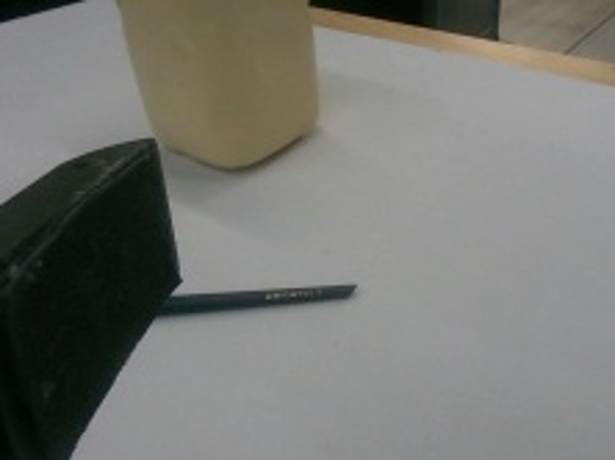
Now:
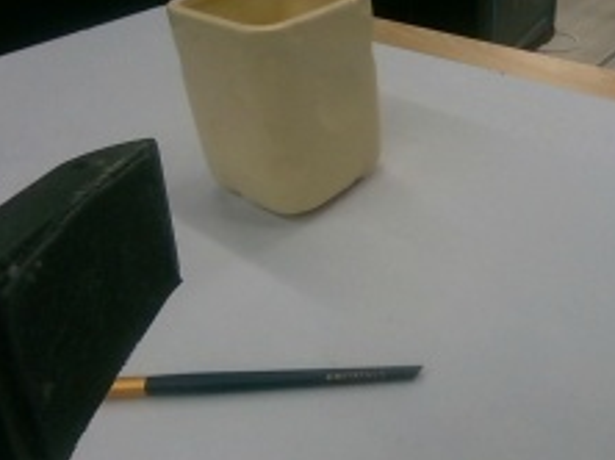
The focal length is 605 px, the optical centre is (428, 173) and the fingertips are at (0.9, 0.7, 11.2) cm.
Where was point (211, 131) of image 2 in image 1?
[153, 88]
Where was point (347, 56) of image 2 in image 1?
[285, 13]
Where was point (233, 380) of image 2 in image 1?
[177, 303]
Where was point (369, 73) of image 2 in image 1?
[306, 35]
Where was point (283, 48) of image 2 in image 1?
[222, 0]
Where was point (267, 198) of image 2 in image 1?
[208, 153]
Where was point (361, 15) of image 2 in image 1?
out of view
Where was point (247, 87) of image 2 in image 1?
[188, 37]
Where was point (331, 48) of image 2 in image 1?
[268, 4]
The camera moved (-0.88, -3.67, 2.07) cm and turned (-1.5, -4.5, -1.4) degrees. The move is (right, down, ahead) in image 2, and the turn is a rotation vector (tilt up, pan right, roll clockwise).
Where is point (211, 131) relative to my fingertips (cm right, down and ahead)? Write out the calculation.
In image 1: (153, 88)
Lens distortion: small
With the camera's turn undone = (153, 88) rotated by (1.5, 4.5, 1.4) degrees = (210, 69)
Disparity in y = 69 - 131 = -62 px
Pixels from centre = 69 - 173 = -104 px
Depth = (focal length × move down - pixels from centre × move ahead) / disparity = (605 × (-3.67) - (-104) × 2.07) / (-62) = (-2220.35 - (-215.28)) / (-62) = -2005.07 / (-62) = 32.3 cm
Right of the camera = (x - centre x) × depth / focal length = (211 - 428) × 32.3 / 605 = -11.6 cm
Down from the camera = (y - centre y) × depth / focal length = (131 - 173) × 32.3 / 605 = -2.2 cm
Offset = (right, down, depth) - fingertips = (-11.6, -2.2, 32.3) - (0.9, 0.7, 11.2) = (-12.5, -2.9, 21.1) cm
Is that point where the fingertips would close? no
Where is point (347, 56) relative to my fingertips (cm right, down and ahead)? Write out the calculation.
In image 1: (285, 13)
Lens distortion: small
With the camera's turn undone = (285, 13) rotated by (1.5, 4.5, 1.4) degrees = (338, -4)
Disparity in y = -4 - 56 = -60 px
Pixels from centre = -4 - 173 = -177 px
Depth = (focal length × move down - pixels from centre × move ahead) / disparity = (605 × (-3.67) - (-177) × 2.07) / (-60) = (-2220.35 - (-366.39)) / (-60) = -1853.96 / (-60) = 30.9 cm
Right of the camera = (x - centre x) × depth / focal length = (347 - 428) × 30.9 / 605 = -4.1 cm
Down from the camera = (y - centre y) × depth / focal length = (56 - 173) × 30.9 / 605 = -6.0 cm
Offset = (right, down, depth) - fingertips = (-4.1, -6.0, 30.9) - (0.9, 0.7, 11.2) = (-5.0, -6.7, 19.7) cm
Is that point where the fingertips would close? no
